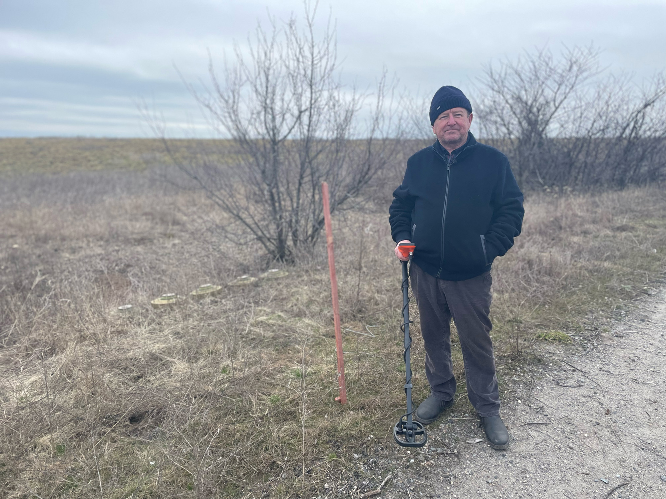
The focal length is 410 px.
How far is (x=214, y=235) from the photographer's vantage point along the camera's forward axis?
8.05 metres

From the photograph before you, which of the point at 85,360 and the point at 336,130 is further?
the point at 336,130

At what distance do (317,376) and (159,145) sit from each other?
53028 mm

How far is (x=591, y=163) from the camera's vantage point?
12258 mm

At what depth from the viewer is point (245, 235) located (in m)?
7.11

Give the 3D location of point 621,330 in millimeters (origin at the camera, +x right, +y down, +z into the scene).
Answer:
(2877, 804, 4074)

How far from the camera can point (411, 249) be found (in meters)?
2.50

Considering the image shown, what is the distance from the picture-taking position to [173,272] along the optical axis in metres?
6.34

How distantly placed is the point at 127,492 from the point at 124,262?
5.70 m

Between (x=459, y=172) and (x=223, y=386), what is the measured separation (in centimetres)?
235

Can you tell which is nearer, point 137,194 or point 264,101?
point 264,101

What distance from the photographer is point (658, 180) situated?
1242cm

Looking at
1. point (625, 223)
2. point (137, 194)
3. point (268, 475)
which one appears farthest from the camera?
point (137, 194)

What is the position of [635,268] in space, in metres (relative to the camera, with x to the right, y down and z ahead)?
(4.18, 0.27, 5.66)

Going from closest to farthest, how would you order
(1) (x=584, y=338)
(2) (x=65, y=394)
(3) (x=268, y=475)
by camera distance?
1. (3) (x=268, y=475)
2. (2) (x=65, y=394)
3. (1) (x=584, y=338)

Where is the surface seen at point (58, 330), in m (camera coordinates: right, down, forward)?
(-2.74, 0.81, 4.08)

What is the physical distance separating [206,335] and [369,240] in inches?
153

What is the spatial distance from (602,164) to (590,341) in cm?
1064

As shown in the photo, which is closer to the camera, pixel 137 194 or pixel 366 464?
pixel 366 464

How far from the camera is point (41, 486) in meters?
2.32

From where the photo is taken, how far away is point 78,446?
2648mm

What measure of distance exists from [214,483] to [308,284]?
340 cm

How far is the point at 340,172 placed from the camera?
22.7ft
